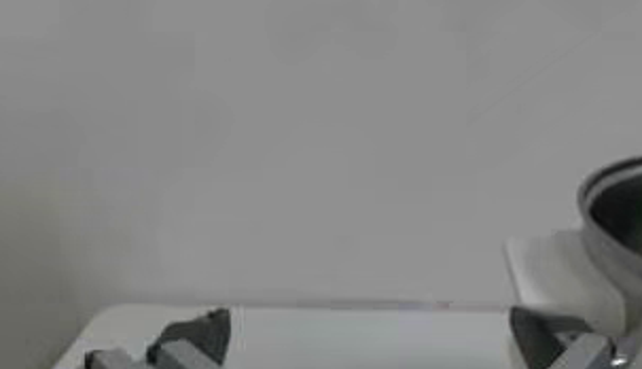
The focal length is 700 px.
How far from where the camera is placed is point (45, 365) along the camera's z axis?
78.2cm

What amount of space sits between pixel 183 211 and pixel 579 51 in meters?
0.42

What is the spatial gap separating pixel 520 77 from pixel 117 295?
470 mm

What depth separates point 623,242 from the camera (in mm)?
418

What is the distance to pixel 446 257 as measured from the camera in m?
0.71

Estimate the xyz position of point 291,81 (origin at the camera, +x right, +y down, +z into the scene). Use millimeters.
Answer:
(-28, -99, 666)

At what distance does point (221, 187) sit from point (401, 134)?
18.8cm

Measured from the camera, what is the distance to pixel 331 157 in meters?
0.69

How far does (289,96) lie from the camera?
0.67 m

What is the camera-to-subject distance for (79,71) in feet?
2.23

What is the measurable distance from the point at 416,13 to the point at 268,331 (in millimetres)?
332

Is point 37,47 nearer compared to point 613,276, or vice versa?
point 613,276

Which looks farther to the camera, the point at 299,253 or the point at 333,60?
the point at 299,253

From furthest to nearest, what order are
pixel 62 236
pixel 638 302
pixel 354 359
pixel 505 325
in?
pixel 62 236 > pixel 505 325 > pixel 354 359 > pixel 638 302

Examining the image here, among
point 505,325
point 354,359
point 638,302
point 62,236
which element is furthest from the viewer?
point 62,236

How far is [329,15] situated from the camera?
2.113 ft

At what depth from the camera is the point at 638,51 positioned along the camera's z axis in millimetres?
633

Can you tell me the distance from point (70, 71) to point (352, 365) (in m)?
0.39

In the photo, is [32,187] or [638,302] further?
[32,187]

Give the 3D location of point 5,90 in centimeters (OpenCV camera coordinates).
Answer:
(-31.2, -9.3, 68.9)

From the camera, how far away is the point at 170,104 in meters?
0.68

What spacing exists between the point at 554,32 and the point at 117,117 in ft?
1.40

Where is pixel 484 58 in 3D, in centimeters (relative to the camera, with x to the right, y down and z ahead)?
(15.3, -11.8, 64.5)
